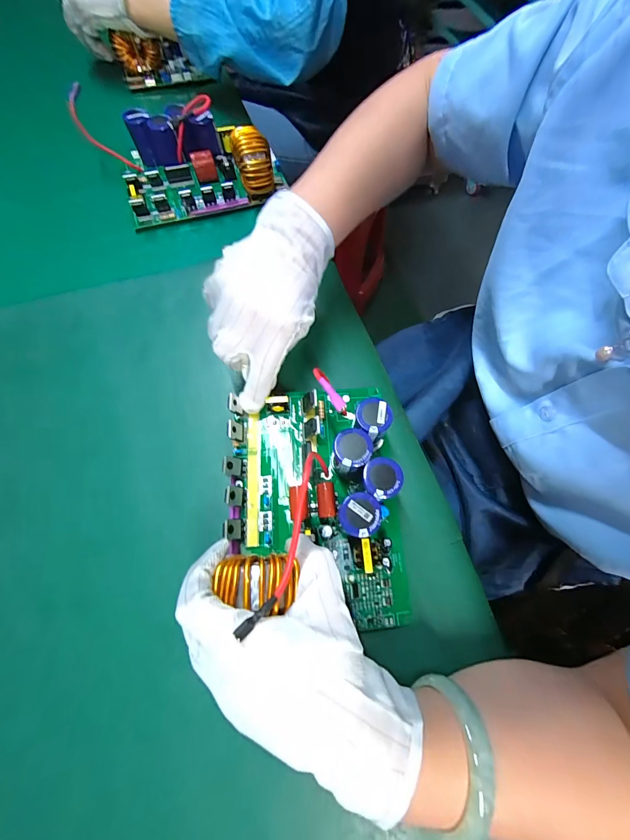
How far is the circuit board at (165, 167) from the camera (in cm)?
41.3
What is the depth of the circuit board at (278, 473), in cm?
25.4
